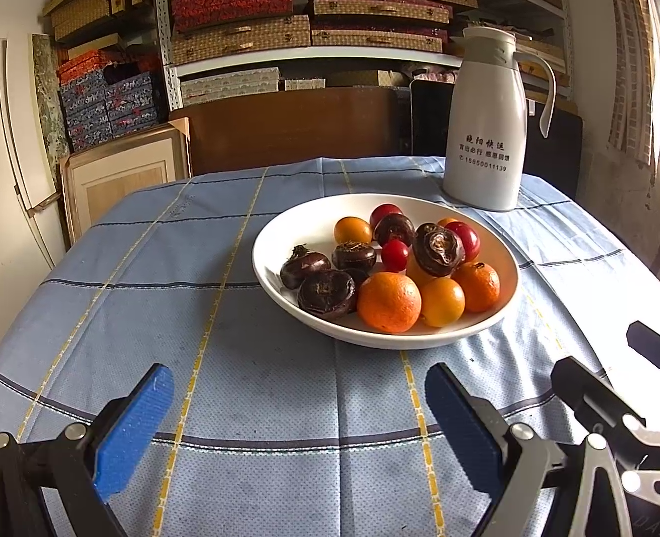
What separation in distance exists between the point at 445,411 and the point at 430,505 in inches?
3.65

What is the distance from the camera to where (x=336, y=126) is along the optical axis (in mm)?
1120

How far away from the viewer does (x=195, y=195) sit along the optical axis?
0.51 metres

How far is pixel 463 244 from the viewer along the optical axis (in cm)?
24.6

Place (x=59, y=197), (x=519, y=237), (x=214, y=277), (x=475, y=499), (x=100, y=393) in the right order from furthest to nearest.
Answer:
(x=59, y=197) > (x=519, y=237) > (x=214, y=277) > (x=100, y=393) > (x=475, y=499)

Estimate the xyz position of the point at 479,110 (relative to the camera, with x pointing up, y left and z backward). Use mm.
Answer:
(239, -232, -386)

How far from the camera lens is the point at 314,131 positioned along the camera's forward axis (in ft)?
3.67

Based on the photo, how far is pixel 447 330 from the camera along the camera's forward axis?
224mm

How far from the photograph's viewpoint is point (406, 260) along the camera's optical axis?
0.29 meters

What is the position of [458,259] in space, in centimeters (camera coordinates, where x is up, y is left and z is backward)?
(0.7, -10.2, -22.8)

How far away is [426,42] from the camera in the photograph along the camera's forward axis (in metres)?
0.96

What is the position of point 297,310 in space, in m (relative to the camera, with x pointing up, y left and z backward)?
(-0.028, 0.022, -0.208)

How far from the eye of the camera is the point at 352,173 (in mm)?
576

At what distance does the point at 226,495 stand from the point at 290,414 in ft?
0.23

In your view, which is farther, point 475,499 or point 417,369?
point 417,369

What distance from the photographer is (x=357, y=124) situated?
112.4cm

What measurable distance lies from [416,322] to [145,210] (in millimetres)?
483

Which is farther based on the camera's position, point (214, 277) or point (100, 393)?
point (214, 277)

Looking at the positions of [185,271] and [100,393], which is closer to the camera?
[100,393]

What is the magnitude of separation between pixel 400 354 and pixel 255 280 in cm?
16.1

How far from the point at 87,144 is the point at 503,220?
1.60 m

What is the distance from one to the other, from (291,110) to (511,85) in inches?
35.30

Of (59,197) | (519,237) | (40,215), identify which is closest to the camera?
(519,237)
